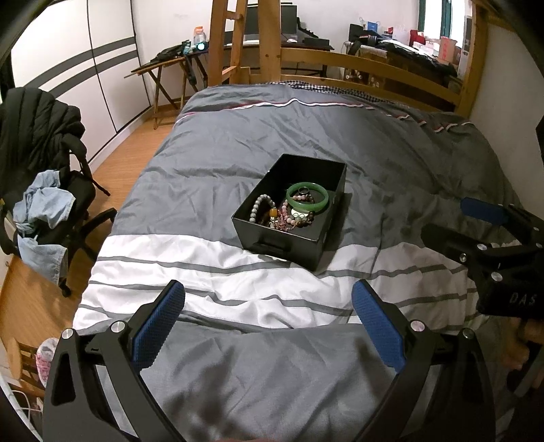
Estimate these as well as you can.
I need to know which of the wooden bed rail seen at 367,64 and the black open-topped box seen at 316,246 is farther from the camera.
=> wooden bed rail
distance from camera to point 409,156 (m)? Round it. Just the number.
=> 0.45
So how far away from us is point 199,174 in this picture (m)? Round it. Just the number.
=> 0.41
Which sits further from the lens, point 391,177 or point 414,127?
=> point 414,127
